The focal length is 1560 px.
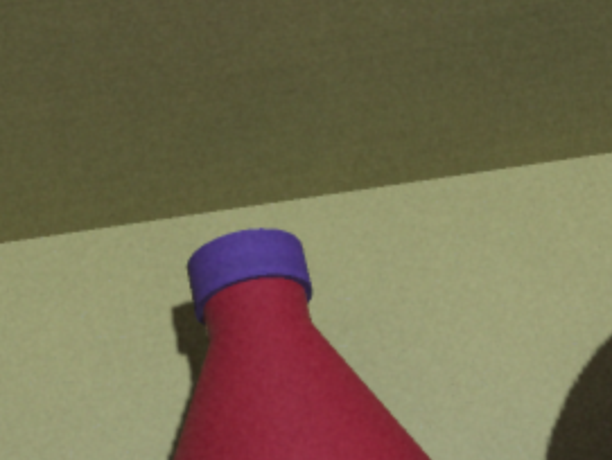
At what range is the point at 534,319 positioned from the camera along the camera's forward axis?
43.1 centimetres

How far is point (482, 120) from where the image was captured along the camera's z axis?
42.8 cm

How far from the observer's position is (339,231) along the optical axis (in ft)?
1.448

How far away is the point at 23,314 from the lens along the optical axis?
42.3cm

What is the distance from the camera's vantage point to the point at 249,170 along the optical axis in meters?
0.426

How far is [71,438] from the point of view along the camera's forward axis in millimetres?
407
